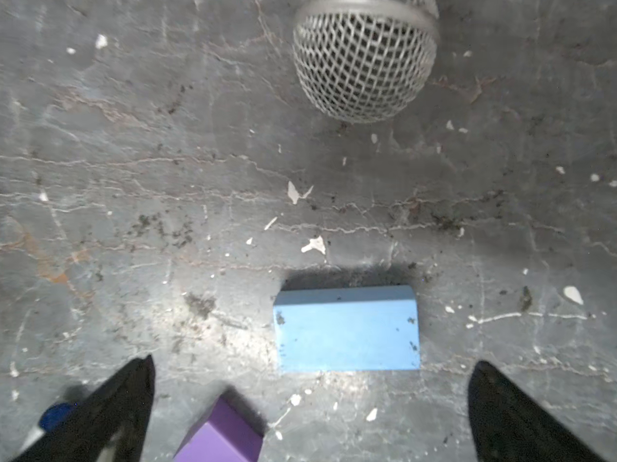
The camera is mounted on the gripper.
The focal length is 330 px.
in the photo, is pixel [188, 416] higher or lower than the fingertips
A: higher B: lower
B: lower

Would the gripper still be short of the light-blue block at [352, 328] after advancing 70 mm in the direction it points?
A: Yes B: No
B: No

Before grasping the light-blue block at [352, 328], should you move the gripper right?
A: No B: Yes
B: Yes

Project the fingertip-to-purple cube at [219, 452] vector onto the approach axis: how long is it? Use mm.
21 mm.

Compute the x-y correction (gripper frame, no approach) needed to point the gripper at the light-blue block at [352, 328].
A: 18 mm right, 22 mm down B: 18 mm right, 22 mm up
A: 18 mm right, 22 mm down

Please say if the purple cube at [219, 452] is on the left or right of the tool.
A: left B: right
A: left

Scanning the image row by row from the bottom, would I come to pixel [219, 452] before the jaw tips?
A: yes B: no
A: yes

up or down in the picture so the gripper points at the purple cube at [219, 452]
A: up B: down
B: down

